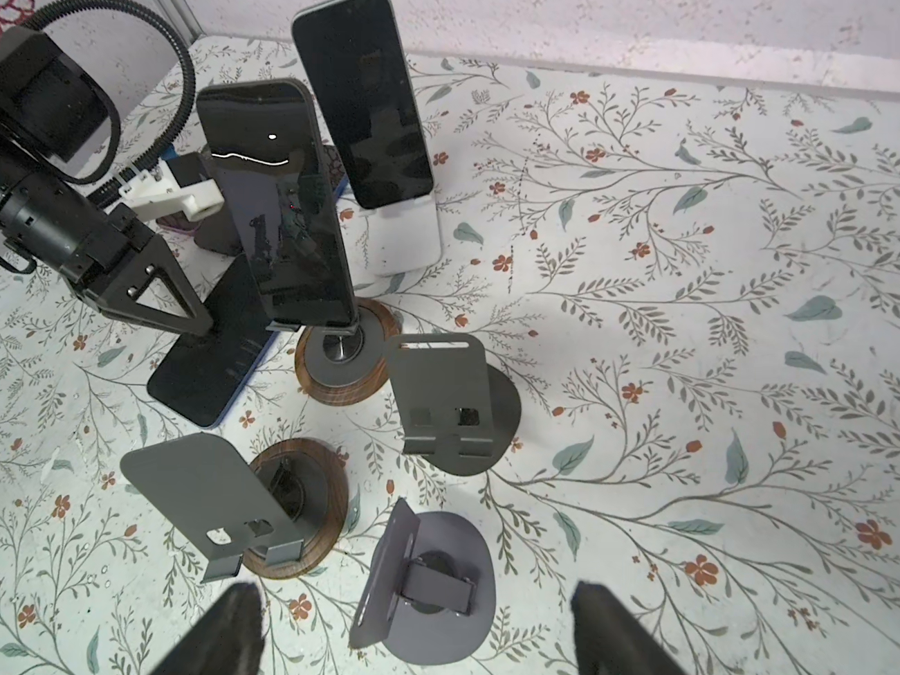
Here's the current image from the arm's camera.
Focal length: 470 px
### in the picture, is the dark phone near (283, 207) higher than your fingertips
Yes

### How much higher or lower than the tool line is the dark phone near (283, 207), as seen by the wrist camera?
Up by 30 mm

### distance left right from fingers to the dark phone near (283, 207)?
Left by 79 mm

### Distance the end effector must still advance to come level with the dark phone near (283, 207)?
Roughly 227 mm

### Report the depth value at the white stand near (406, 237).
Roughly 424 mm

